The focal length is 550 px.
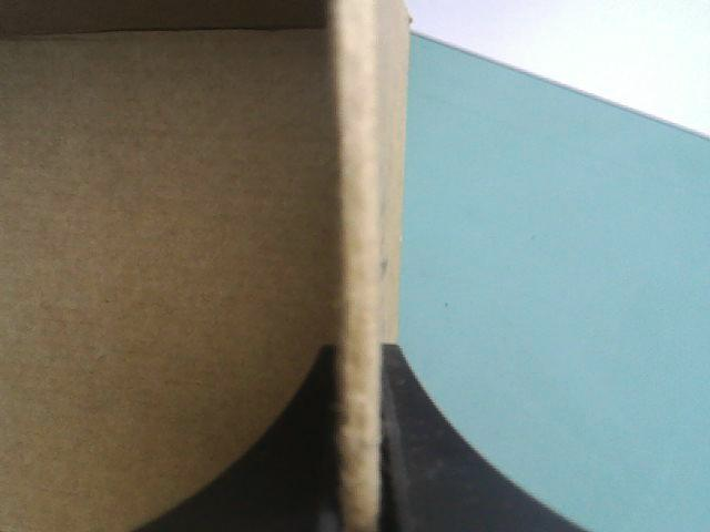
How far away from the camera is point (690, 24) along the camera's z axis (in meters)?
0.50

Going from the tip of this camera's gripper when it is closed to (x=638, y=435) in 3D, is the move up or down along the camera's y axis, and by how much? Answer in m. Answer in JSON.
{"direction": "down", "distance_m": 0.106}

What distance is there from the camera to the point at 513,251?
0.43 m

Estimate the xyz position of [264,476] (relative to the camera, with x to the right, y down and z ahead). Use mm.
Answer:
(-11, 30, 71)

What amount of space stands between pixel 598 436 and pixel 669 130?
0.26 metres

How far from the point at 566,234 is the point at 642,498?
19.2 centimetres

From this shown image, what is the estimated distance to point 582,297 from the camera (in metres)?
0.42

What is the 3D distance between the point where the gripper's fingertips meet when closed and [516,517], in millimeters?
63

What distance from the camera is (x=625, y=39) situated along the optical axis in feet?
1.62

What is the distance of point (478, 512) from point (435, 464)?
0.01m

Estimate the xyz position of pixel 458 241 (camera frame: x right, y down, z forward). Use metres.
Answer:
(0.082, 0.001, 0.428)

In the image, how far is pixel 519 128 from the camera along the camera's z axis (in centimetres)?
46.1

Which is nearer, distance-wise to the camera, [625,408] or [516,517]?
[516,517]

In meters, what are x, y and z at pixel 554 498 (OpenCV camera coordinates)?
(0.136, 0.176, 0.376)

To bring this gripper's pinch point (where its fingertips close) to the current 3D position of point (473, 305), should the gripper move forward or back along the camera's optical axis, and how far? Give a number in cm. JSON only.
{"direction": "forward", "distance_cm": 29.1}

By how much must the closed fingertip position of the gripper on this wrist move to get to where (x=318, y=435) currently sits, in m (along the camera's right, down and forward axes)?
(-0.007, -0.003, -0.040)

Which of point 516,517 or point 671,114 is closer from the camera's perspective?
point 516,517

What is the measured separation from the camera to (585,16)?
49.8 cm

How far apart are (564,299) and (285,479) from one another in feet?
1.27

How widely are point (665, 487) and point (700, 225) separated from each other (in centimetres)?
20.2

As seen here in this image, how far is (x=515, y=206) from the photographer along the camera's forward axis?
43.9cm

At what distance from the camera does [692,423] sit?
396mm

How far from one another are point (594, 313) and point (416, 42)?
269 mm

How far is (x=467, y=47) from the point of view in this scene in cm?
48.2
